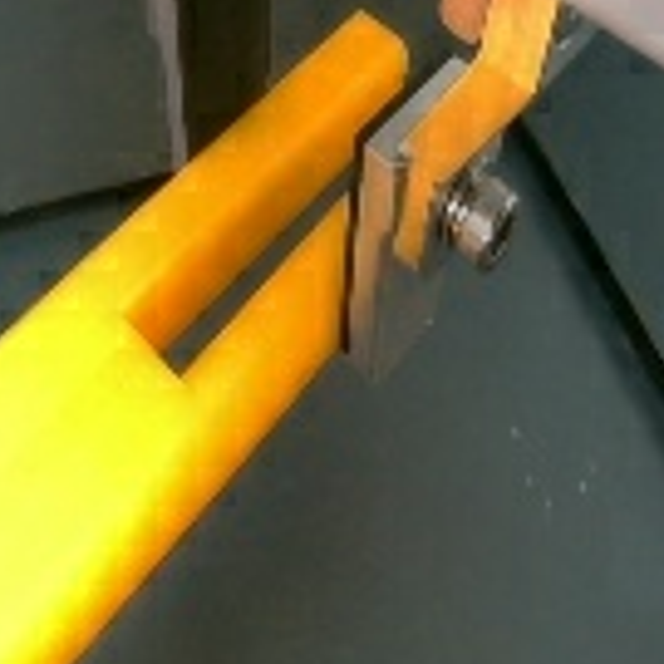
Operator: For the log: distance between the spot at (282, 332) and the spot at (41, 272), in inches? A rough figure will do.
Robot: 6in
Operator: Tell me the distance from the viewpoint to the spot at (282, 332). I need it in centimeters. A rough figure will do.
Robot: 14cm
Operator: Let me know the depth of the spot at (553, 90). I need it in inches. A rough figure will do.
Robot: 12in
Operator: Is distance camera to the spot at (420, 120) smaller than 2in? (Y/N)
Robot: N
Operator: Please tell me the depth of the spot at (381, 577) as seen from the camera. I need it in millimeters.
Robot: 227mm
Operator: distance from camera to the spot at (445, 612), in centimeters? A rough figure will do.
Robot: 22cm
